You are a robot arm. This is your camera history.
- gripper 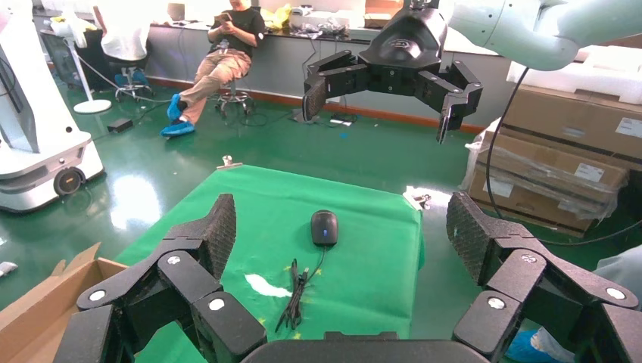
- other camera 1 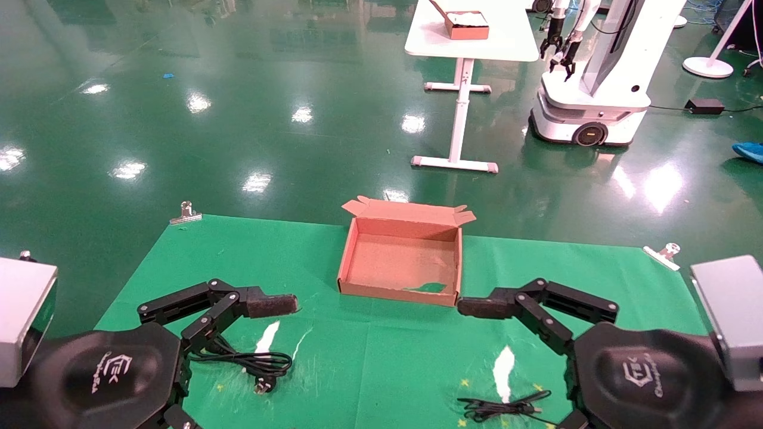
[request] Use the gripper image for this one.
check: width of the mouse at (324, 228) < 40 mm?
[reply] No
